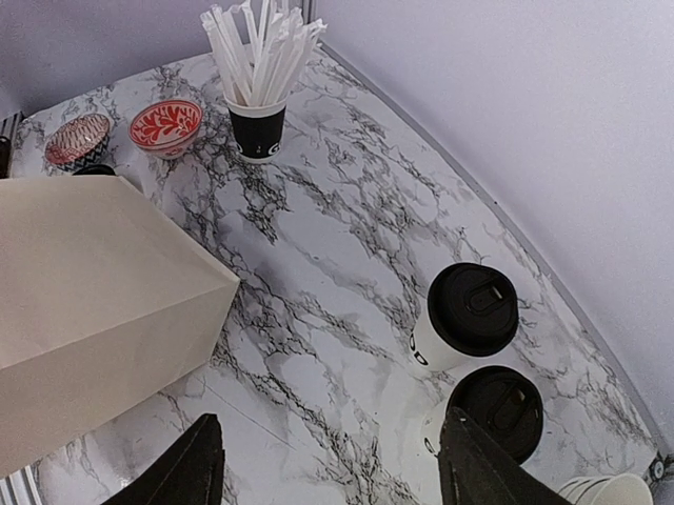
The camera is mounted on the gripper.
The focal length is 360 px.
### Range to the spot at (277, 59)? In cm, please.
Approx. 36.5cm

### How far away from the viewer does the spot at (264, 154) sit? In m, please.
Approx. 0.503m

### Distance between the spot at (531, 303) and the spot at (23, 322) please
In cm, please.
Approx. 53.0cm

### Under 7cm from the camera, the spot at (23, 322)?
No

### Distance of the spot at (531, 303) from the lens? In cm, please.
Approx. 43.5cm

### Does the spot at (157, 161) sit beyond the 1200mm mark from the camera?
No

